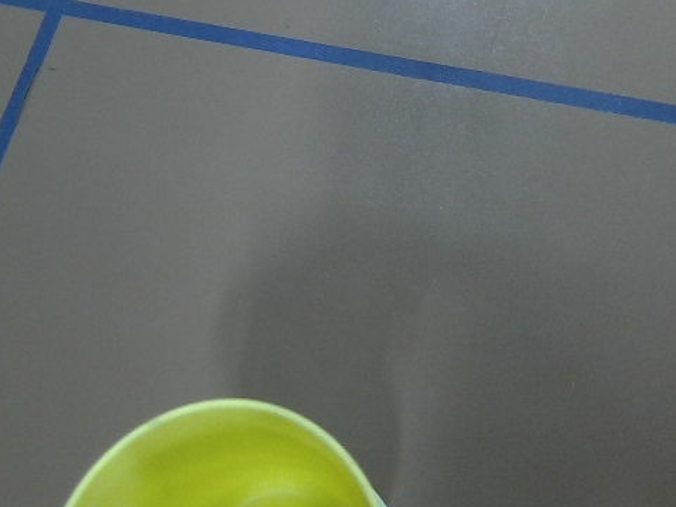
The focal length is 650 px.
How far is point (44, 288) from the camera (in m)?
0.324
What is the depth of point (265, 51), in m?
0.353
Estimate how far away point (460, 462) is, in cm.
28.8
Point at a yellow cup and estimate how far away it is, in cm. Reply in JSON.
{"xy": [218, 469], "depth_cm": 21.5}
